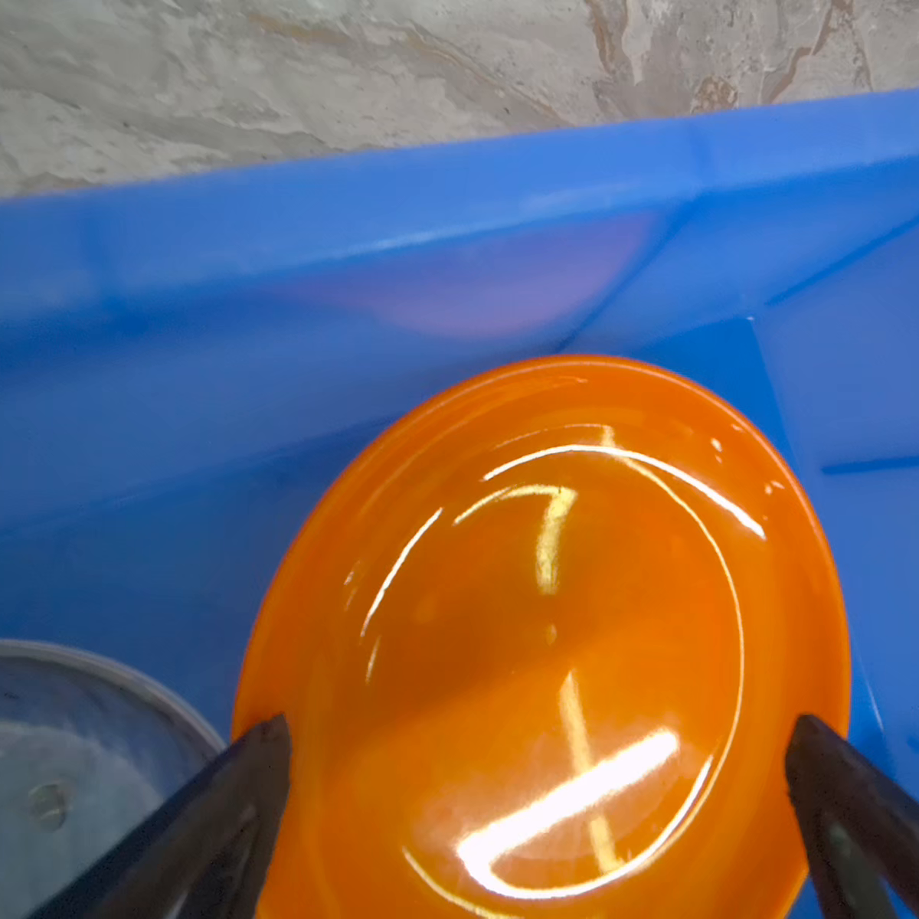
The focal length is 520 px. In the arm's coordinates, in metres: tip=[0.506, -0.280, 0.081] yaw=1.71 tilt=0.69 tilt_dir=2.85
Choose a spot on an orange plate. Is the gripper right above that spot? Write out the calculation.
Orange plate: pixel (547, 636)
Spot straight below the gripper: (504, 704)
Error right in the image ~ 0.010 m
Error up in the image ~ 0.014 m
Image right, in the arm's axes = (cos(yaw), sin(yaw)) = (cos(1.71), sin(1.71)) = (-0.139, 0.990)
Image up, in the arm's axes = (-sin(yaw), cos(yaw)) = (-0.990, -0.139)
Move = error right * image right + error up * image up = 0.010 * (-0.139, 0.990) + 0.014 * (-0.990, -0.139) = (-0.015, 0.008) m
Goal = tip + move = (0.506, -0.280) + (-0.015, 0.008) = (0.491, -0.272) m
Distance to move = sqrt((-0.015)**2 + 0.008**2) = 0.017 m
Lined up (within 0.02 m)? 0.017 < 0.02, so yes
